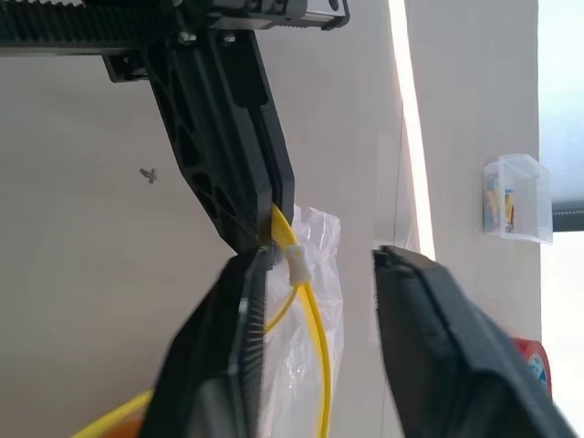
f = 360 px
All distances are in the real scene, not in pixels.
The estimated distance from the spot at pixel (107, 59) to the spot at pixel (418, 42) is 14 inches.
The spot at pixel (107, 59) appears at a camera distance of 4 inches.
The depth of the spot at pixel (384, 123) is 13 inches.
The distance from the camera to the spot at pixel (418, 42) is 14 inches.
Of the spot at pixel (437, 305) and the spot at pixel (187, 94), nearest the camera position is the spot at pixel (437, 305).
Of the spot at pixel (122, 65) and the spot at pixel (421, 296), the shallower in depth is the spot at pixel (421, 296).
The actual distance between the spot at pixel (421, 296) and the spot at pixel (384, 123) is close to 11 inches.
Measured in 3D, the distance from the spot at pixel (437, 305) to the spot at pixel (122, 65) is 4 inches.
